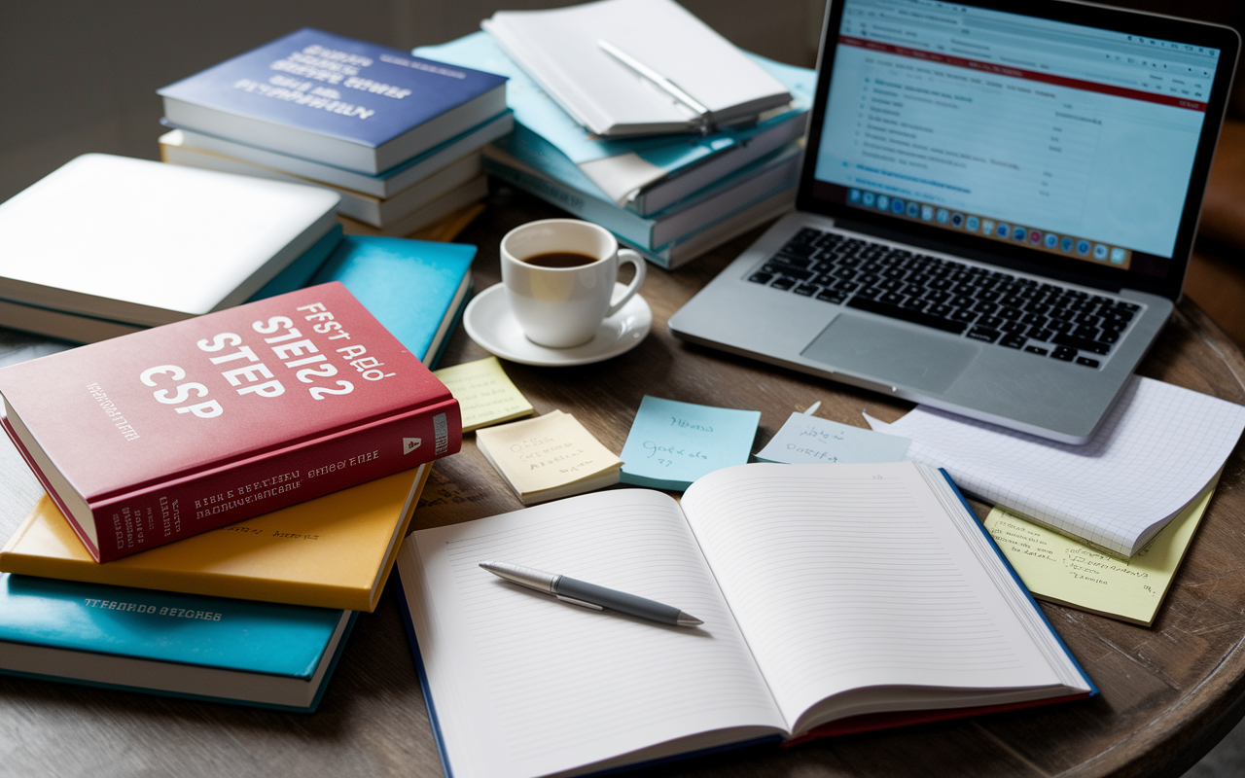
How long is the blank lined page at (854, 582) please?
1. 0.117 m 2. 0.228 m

2.

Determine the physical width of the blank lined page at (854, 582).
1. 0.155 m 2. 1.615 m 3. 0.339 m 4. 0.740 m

1.

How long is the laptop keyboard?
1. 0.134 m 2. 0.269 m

2.

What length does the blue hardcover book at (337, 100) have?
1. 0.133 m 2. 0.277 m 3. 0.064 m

2.

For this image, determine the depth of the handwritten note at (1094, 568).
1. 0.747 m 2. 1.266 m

1.

